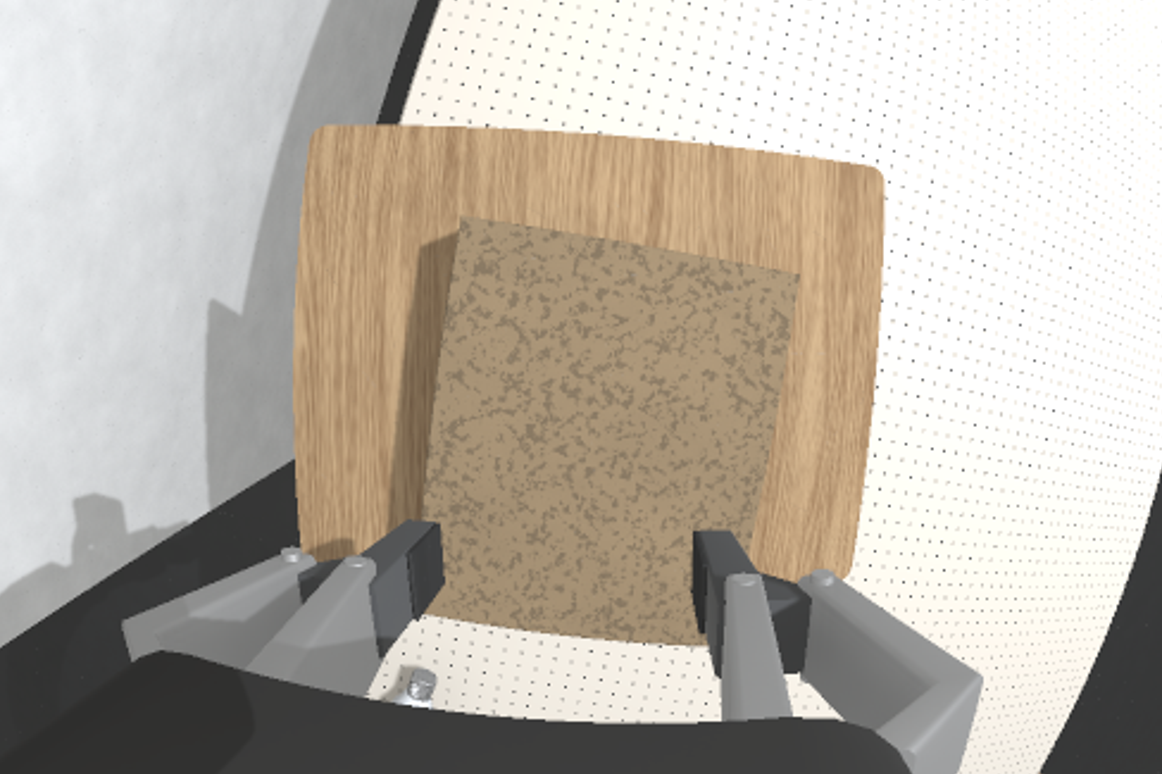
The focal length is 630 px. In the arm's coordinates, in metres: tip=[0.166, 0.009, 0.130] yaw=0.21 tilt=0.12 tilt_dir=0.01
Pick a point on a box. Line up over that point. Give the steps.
Box: pixel (596, 427)
Going straight down, the gripper lands at: (564, 423)
Gap right in the picture ≈ 0.016 m
Gap up in the picture ≈ -0.002 m
Picture right, in the arm's axes = (cos(yaw), sin(yaw)) = (cos(0.21), sin(0.21)) = (0.978, 0.208)
Picture up, in the arm's axes = (-sin(yaw), cos(yaw)) = (-0.208, 0.978)
Move = gap right × picture right + gap up × picture up = 0.016 × (0.978, 0.208) + (-0.002) × (-0.208, 0.978) = (0.016, 0.001) m
New position = tip + move = (0.166, 0.009) + (0.016, 0.001) = (0.182, 0.010) m
Distance to move = √(0.016² + 0.001²) = 0.016 m
Already lined up (within 0.02 m)? 0.016 < 0.02, so yes
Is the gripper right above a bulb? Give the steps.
Bulb: pixel (417, 689)
Going straight down, the gripper lands at: (564, 423)
Gap right in the picture ≈ -0.098 m
Gap up in the picture ≈ -0.181 m
Picture right, in the arm's axes = (cos(yaw), sin(yaw)) = (cos(0.21), sin(0.21)) = (0.978, 0.208)
Picture up, in the arm's axes = (-sin(yaw), cos(yaw)) = (-0.208, 0.978)
Move = gap right × picture right + gap up × picture up = -0.098 × (0.978, 0.208) + (-0.181) × (-0.208, 0.978) = (-0.058, -0.197) m
New position = tip + move = (0.166, 0.009) + (-0.058, -0.197) = (0.108, -0.188) m
Distance to move = √((-0.058)² + (-0.197)²) = 0.205 m
Lined up (within 0.02 m)? 0.205 ≥ 0.02, so no
